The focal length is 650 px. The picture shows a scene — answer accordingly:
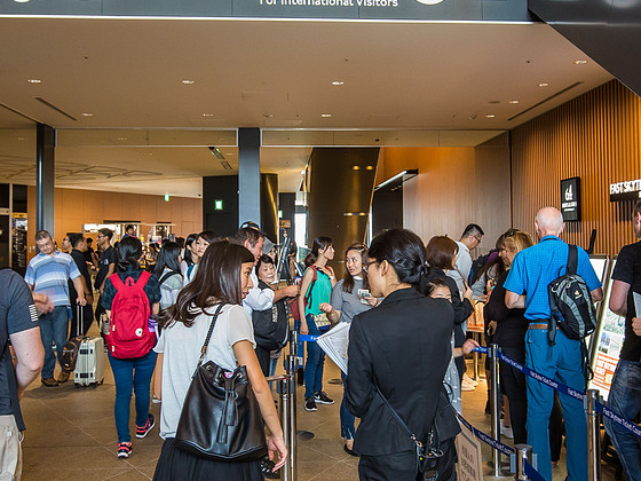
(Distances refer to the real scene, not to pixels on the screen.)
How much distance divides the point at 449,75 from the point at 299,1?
9.11 ft

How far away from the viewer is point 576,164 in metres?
9.78

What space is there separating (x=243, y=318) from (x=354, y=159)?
13.9 m

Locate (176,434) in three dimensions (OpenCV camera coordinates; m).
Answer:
(-0.51, 0.69, 2.31)

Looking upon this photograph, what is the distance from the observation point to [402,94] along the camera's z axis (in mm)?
9825

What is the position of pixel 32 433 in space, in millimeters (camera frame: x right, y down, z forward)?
(-2606, 1757, 5995)

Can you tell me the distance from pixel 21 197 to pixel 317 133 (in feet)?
46.1

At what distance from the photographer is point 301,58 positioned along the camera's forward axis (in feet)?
26.3

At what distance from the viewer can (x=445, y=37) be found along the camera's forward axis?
276 inches

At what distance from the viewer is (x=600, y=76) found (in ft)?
27.7

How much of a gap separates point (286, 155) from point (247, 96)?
5.38 m

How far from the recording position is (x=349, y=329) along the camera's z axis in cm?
238

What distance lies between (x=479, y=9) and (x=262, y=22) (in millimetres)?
2197

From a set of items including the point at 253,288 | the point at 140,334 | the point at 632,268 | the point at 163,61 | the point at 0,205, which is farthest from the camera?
the point at 0,205

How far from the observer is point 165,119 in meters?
12.1

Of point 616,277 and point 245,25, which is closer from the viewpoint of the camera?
point 616,277

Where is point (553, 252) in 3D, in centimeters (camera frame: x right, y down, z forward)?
(157, 8, 429)

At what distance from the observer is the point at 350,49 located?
7574 millimetres

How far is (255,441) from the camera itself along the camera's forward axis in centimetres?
234

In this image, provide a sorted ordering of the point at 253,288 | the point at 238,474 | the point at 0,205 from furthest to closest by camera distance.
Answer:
the point at 0,205, the point at 253,288, the point at 238,474

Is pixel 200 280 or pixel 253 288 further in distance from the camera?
pixel 253 288

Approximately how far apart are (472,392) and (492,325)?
5.82ft

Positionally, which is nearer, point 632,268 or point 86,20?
point 632,268
